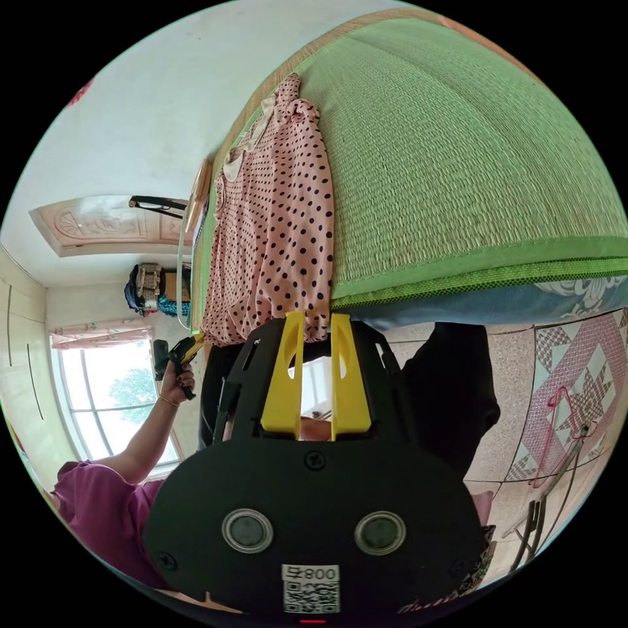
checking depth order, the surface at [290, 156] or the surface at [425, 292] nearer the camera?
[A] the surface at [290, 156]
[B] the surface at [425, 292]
[B] the surface at [425, 292]
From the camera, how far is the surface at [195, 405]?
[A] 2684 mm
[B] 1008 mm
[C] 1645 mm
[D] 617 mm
[A] 2684 mm
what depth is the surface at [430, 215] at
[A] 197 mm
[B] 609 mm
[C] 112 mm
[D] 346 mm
[C] 112 mm
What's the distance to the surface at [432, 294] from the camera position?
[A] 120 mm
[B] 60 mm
[A] 120 mm
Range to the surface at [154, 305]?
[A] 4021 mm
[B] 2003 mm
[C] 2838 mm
[B] 2003 mm
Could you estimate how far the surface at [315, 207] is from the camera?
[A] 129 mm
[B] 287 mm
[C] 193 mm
[C] 193 mm
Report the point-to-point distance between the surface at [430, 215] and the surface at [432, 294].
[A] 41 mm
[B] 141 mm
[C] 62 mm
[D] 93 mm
[C] 62 mm
